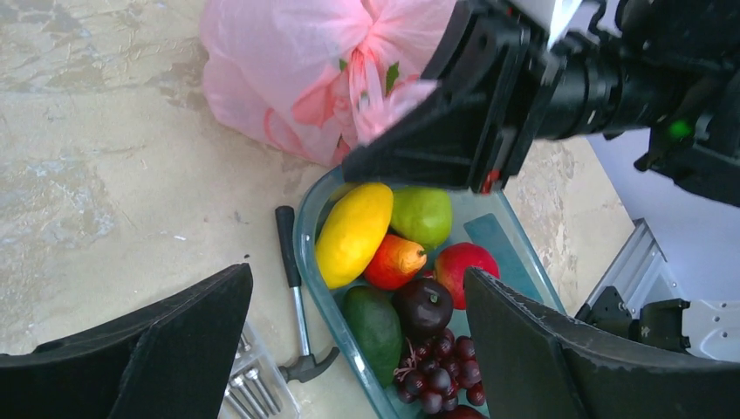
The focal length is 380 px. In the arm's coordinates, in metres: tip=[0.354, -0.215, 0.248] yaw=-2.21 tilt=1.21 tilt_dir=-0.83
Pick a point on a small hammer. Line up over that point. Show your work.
Small hammer: pixel (304, 370)
Going straight down, the gripper lands at: (249, 309)
Error right in the picture ≈ 0.052 m
Error up in the picture ≈ -0.053 m
Picture right, in the arm's axes = (cos(yaw), sin(yaw)) = (cos(-2.21), sin(-2.21)) = (-0.597, -0.803)
Picture up, in the arm's axes = (-sin(yaw), cos(yaw)) = (0.803, -0.597)
Move = error right * picture right + error up * picture up = 0.052 * (-0.597, -0.803) + (-0.053) * (0.803, -0.597) = (-0.074, -0.010) m
New position = tip + move = (0.354, -0.215) + (-0.074, -0.010) = (0.280, -0.225) m
Length of the move = sqrt((-0.074)^2 + (-0.010)^2) = 0.075 m
Lined up before the move (within 0.02 m)? 0.075 >= 0.02, so no
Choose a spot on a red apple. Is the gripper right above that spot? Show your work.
Red apple: pixel (461, 257)
Going straight down, the gripper lands at: (249, 309)
Error right in the picture ≈ 0.207 m
Error up in the picture ≈ 0.059 m
Picture right, in the arm's axes = (cos(yaw), sin(yaw)) = (cos(-2.21), sin(-2.21)) = (-0.597, -0.803)
Picture up, in the arm's axes = (-sin(yaw), cos(yaw)) = (0.803, -0.597)
Move = error right * picture right + error up * picture up = 0.207 * (-0.597, -0.803) + 0.059 * (0.803, -0.597) = (-0.076, -0.201) m
New position = tip + move = (0.354, -0.215) + (-0.076, -0.201) = (0.278, -0.416) m
Length of the move = sqrt((-0.076)^2 + (-0.201)^2) = 0.215 m
Lined up (within 0.02 m)? 0.215 >= 0.02, so no
